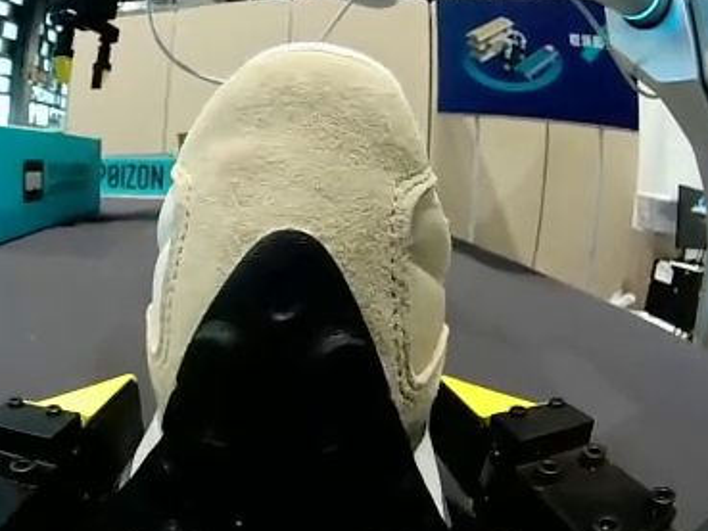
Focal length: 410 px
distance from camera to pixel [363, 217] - 0.2 ft
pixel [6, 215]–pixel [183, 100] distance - 7.1 ft
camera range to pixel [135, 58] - 6.8 ft
